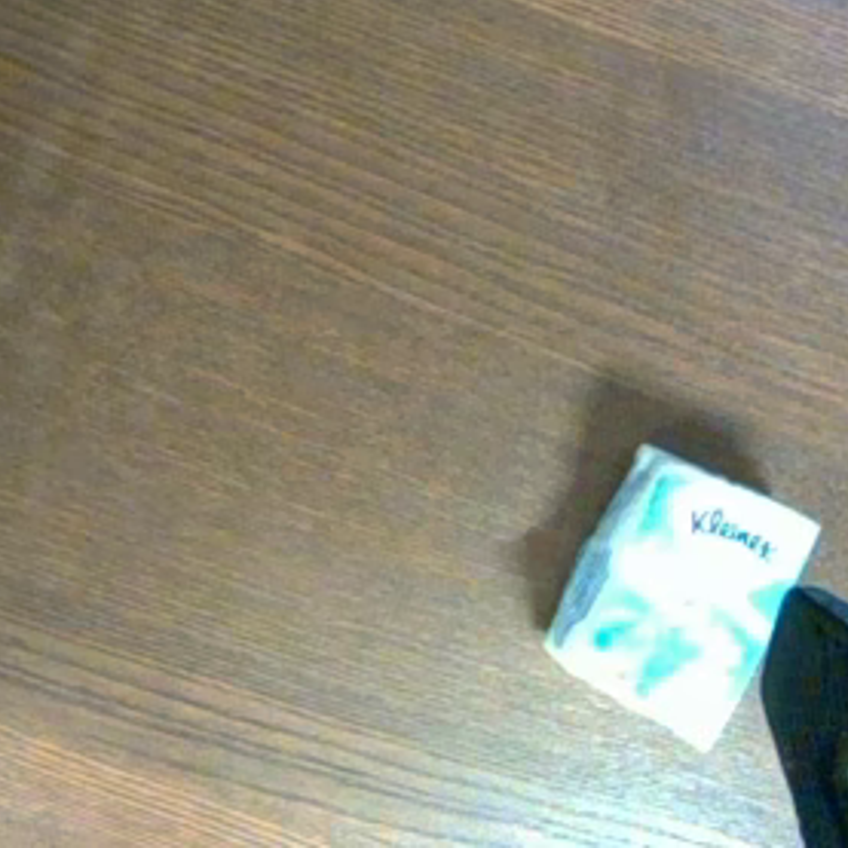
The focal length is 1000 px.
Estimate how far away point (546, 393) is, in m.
0.326
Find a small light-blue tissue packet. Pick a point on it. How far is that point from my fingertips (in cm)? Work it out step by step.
Where the fingertips would meet: pixel (275, 651), depth ≈ 9.5 cm
Small light-blue tissue packet: pixel (699, 546), depth ≈ 29.4 cm
Ahead = object depth - fingertip depth = 29.4 - 9.5 = 19.9 cm
Right of the fingertips ≈ 12.4 cm
Down from the fingertips ≈ 4.0 cm
Total distance = sqrt(ahead^2 + right^2 + down^2) = sqrt(19.9^2 + 12.4^2 + 4.0^2) = 23.8 cm
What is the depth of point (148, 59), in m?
0.327
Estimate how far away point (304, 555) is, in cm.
32.7
